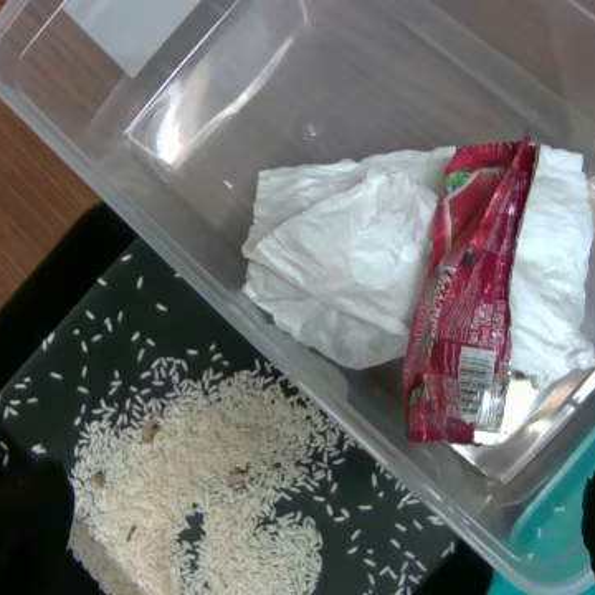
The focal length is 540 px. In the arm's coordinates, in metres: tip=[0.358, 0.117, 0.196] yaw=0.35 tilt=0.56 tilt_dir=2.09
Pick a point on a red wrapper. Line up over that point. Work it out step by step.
Red wrapper: pixel (455, 369)
Where the gripper would land: (355, 418)
Gap right in the picture: about 0.043 m
Gap up in the picture: about 0.017 m
Picture right, in the arm's axes = (cos(yaw), sin(yaw)) = (cos(0.35), sin(0.35)) = (0.939, 0.343)
Picture up, in the arm's axes = (-sin(yaw), cos(yaw)) = (-0.343, 0.939)
Move = gap right * picture right + gap up * picture up = 0.043 * (0.939, 0.343) + 0.017 * (-0.343, 0.939) = (0.035, 0.031) m
New position = tip + move = (0.358, 0.117) + (0.035, 0.031) = (0.393, 0.148) m
Length of the move = sqrt(0.035^2 + 0.031^2) = 0.047 m
Lined up already (within 0.02 m)? 0.047 >= 0.02, so no
